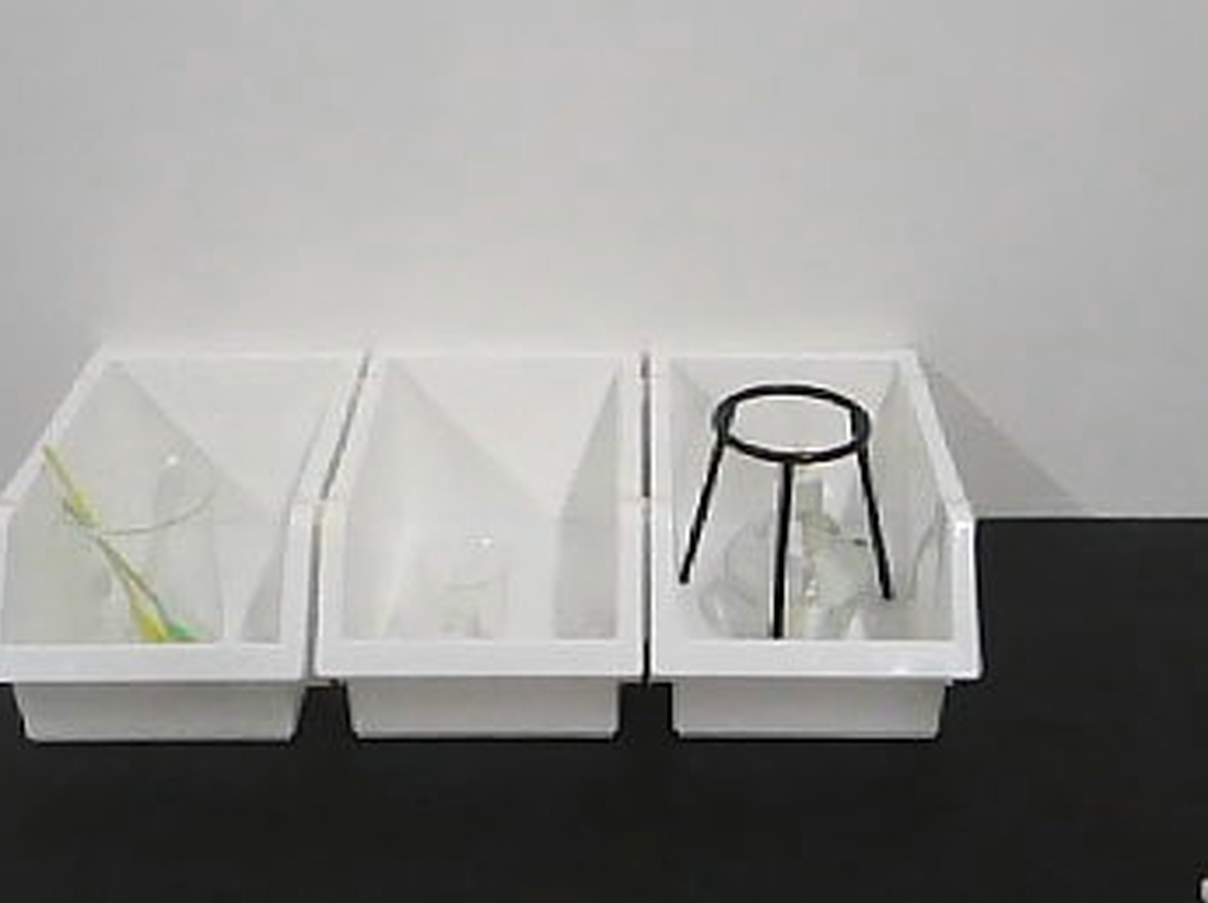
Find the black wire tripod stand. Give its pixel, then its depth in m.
(852, 449), 0.988 m
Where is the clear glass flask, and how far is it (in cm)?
(831, 593), 92.0 cm
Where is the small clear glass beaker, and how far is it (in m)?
(463, 568), 0.970 m
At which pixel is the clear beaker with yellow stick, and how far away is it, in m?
(155, 547), 0.990 m
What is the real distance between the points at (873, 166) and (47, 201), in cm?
45.5
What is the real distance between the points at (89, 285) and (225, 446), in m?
0.119
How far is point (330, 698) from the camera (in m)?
0.829
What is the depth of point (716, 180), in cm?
95.2
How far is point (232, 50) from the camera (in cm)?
91.5
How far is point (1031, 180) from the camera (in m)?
0.945
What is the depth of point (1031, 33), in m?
0.917
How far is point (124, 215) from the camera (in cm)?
95.1
